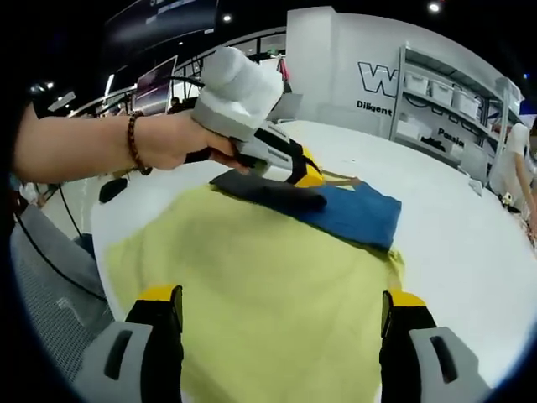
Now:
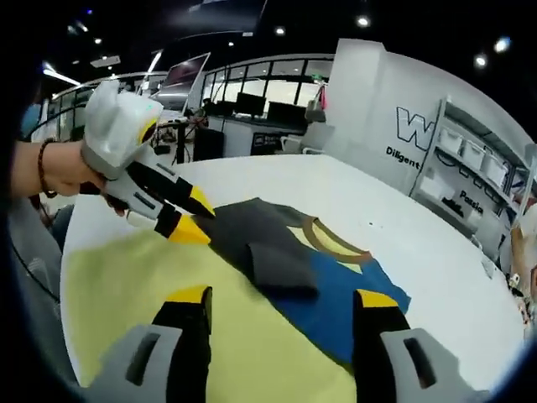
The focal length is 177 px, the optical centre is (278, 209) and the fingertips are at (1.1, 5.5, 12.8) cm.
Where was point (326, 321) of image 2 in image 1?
[339, 221]
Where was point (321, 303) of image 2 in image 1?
[331, 211]
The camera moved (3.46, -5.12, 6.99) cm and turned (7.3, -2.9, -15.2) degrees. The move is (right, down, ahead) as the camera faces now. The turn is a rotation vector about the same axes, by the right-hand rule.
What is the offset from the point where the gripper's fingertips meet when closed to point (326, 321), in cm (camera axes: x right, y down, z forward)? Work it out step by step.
In image 1: (339, 221)
Lens distortion: too large to triangulate
Estimated depth ≈ 15.9 cm
Right of the camera ≈ 5.2 cm
Down from the camera ≈ 12.0 cm
From the fingertips = (right, down, depth) − fingertips = (5.2, 12.0, 15.9) − (1.1, 5.5, 12.8) = (4.1, 6.5, 3.1) cm
Is that point where the fingertips would close? no
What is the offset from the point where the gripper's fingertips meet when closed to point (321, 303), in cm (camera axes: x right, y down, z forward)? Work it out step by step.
In image 1: (331, 211)
Lens distortion: too large to triangulate
Estimated depth ≈ 17.9 cm
Right of the camera ≈ 5.0 cm
Down from the camera ≈ 10.7 cm
From the fingertips = (right, down, depth) − fingertips = (5.0, 10.7, 17.9) − (1.1, 5.5, 12.8) = (3.9, 5.2, 5.1) cm
Is that point where the fingertips would close? no
